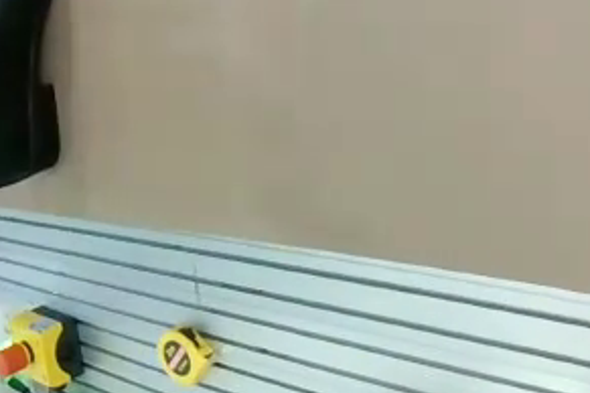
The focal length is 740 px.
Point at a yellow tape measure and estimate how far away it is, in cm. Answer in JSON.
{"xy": [187, 353], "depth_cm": 75.1}
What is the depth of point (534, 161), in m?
0.330
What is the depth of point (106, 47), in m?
0.505
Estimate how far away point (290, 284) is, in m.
0.650
